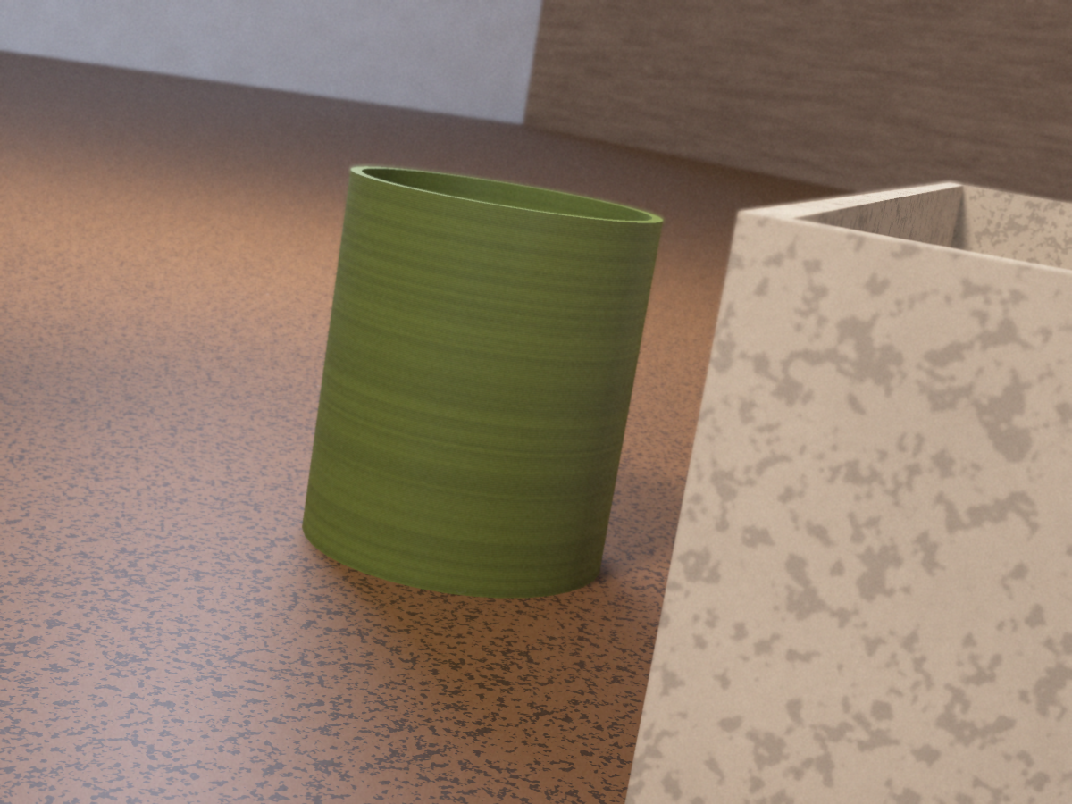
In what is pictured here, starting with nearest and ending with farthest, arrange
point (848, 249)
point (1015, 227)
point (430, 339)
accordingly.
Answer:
point (848, 249) → point (430, 339) → point (1015, 227)

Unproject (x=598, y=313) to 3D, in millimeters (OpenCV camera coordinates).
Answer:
(16, -23, 377)

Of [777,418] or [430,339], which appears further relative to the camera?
[430,339]

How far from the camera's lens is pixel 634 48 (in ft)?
13.631

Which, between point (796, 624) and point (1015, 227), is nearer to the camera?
point (796, 624)

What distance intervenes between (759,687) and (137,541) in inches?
9.46

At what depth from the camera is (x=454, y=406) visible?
0.372m

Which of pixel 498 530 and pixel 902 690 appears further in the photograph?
pixel 498 530

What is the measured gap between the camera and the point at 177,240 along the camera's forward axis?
919 millimetres

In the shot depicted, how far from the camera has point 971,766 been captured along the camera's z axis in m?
0.172

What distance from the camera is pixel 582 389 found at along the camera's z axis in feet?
1.247

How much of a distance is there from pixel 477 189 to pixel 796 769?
0.941ft

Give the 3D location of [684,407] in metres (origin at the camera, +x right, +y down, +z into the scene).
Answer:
(0.067, 0.003, 0.668)

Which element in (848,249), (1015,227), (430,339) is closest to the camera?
(848,249)

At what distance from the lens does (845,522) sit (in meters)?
0.173

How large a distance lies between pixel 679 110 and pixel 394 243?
375.7cm

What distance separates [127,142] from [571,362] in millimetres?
1289

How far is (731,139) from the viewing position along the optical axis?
153.06 inches

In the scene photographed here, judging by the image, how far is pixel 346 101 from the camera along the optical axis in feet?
12.885

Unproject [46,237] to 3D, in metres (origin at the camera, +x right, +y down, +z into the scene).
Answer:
(-0.280, -0.094, 0.847)

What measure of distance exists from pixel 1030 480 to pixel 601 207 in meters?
0.277

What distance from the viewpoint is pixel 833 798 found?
178mm

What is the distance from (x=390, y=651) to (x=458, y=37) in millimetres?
4115
